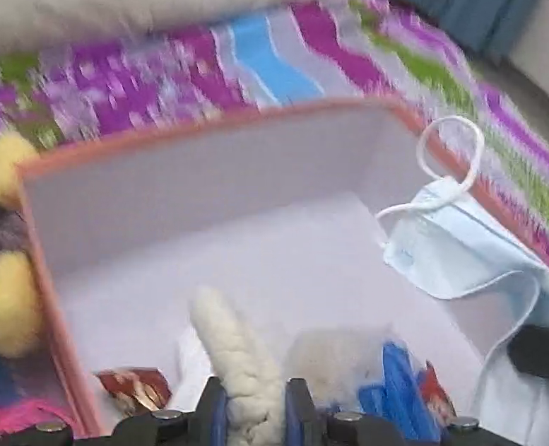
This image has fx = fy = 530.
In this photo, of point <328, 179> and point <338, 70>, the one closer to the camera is point <328, 179>.
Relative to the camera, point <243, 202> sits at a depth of 0.436m.
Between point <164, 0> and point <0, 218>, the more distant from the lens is point <164, 0>.
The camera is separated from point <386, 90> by 0.653m.
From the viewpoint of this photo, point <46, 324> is 0.283m away.
